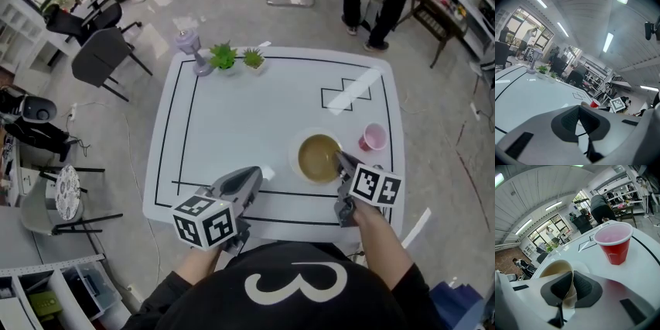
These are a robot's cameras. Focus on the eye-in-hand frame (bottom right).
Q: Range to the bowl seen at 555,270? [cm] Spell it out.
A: fifteen centimetres
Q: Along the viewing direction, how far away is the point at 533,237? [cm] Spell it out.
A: three hundred two centimetres
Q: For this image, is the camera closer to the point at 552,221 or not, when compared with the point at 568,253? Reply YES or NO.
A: NO
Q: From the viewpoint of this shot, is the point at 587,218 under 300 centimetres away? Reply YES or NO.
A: YES
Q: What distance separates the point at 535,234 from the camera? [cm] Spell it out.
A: three hundred seven centimetres
